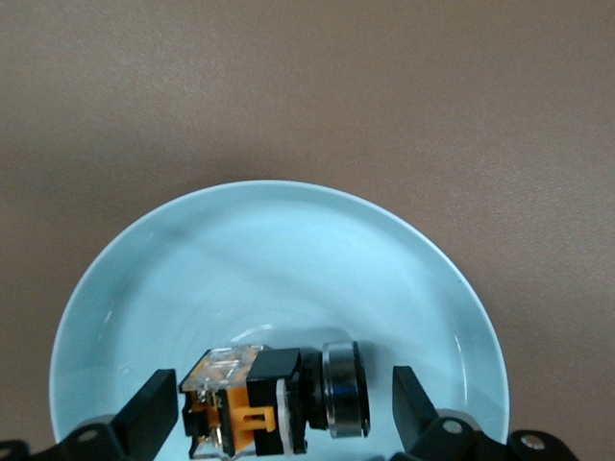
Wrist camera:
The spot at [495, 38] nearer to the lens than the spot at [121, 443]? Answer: No
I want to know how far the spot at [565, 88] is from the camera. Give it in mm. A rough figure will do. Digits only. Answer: 144
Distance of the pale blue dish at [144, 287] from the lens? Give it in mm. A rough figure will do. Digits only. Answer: 162
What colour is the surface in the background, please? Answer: The surface is brown.
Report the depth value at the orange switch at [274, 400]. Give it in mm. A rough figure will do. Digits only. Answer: 129
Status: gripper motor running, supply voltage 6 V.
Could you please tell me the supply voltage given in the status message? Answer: 6 V
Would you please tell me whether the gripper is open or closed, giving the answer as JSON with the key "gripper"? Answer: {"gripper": "open"}
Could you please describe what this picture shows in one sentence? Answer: A black two-fingered gripper is positioned around a push-button switch with black, orange and clear parts, over a light blue plate on a brown surface.
